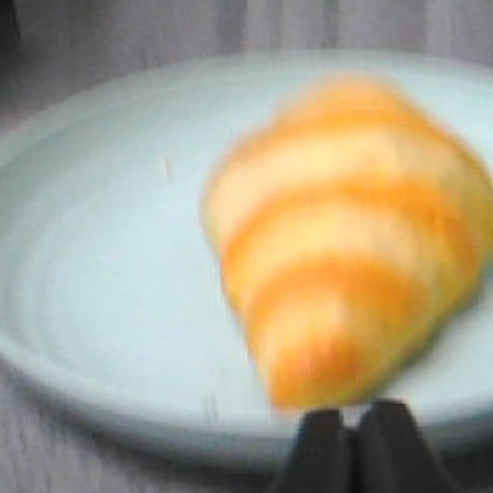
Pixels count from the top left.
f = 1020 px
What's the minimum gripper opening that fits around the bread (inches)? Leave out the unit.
3.0

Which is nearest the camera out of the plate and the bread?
bread

